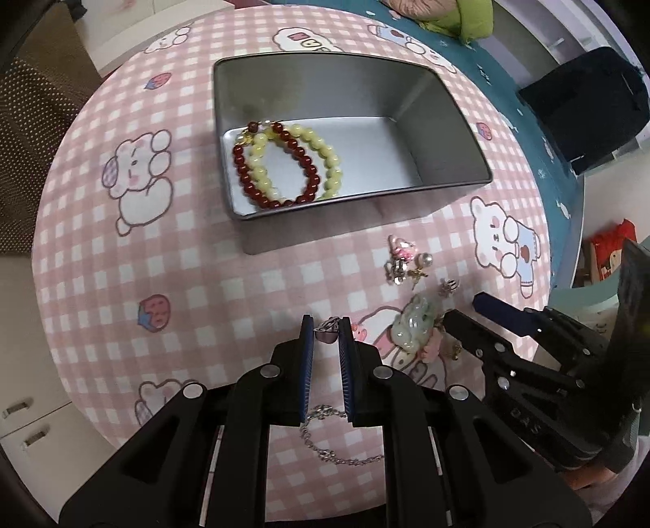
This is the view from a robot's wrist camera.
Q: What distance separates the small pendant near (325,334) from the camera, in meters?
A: 0.127
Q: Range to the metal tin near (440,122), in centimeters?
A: 14.0
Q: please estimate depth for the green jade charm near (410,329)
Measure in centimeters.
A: 15.7
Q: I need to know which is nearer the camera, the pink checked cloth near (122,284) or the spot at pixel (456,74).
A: pink checked cloth near (122,284)
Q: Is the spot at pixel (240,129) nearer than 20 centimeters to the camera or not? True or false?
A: true
